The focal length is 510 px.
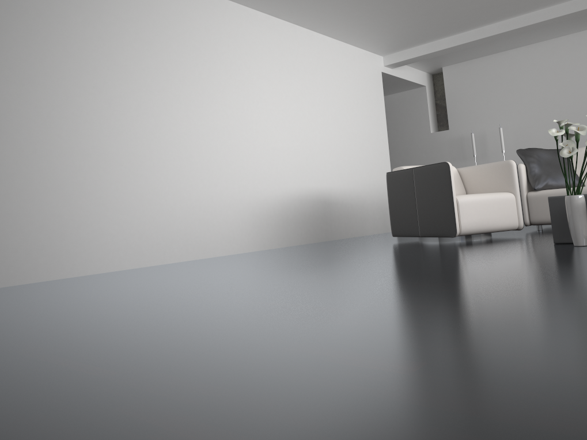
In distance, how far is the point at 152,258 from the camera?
4105 mm

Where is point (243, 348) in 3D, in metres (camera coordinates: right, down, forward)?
(-0.12, 0.31, 1.28)

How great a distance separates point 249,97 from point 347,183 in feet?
5.99

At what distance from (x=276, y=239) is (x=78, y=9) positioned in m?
2.76

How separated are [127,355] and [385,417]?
2.43 ft

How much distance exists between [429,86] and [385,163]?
214 cm

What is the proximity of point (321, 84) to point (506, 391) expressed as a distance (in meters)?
5.40

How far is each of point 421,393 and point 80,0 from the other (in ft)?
12.7

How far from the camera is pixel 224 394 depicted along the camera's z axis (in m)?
0.96

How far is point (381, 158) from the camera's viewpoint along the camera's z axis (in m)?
6.88

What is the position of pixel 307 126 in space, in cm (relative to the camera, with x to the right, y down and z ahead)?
(16, -106, 570)

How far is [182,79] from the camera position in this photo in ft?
14.4

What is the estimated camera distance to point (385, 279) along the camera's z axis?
232 cm

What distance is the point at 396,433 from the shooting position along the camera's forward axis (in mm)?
749

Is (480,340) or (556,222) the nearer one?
(480,340)

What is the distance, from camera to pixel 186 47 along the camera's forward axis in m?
4.43

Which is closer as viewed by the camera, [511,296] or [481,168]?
[511,296]

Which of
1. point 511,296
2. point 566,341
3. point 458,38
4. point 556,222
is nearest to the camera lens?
point 566,341

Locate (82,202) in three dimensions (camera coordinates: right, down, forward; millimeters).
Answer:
(-1522, -129, 3675)

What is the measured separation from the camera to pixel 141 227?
159 inches

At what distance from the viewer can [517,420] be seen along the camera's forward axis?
761 mm

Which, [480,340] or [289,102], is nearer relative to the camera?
[480,340]

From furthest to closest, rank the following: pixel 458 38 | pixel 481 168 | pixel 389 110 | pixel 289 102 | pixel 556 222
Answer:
pixel 389 110, pixel 458 38, pixel 289 102, pixel 481 168, pixel 556 222
